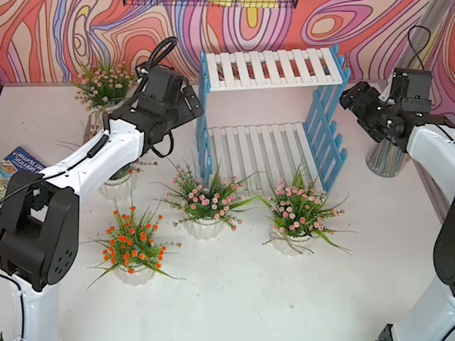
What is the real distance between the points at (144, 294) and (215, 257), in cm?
16.6
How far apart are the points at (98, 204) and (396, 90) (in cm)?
67.3
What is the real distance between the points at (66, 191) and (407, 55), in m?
1.068
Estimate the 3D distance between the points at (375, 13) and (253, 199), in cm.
63.2
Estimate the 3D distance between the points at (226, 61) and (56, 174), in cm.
47.9
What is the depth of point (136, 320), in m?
0.830
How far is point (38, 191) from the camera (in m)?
0.538
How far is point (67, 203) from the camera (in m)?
0.499
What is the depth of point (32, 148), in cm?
106.8
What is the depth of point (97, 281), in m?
0.728
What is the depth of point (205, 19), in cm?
111.8
